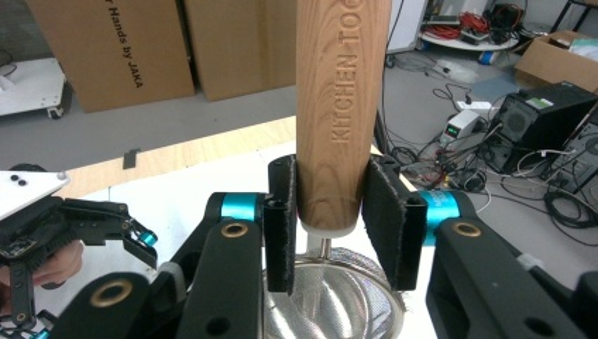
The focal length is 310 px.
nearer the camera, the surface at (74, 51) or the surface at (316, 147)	surface at (316, 147)
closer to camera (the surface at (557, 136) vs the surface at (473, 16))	surface at (557, 136)
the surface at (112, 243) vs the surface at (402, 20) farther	surface at (402, 20)
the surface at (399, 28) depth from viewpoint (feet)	7.4
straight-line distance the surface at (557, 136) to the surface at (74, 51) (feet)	7.8
